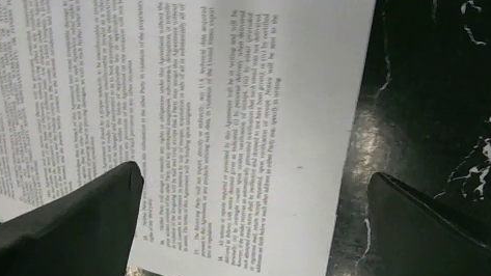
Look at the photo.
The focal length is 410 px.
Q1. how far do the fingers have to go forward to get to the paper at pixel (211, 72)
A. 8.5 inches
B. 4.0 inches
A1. B

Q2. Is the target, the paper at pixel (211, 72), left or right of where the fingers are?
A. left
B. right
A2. A

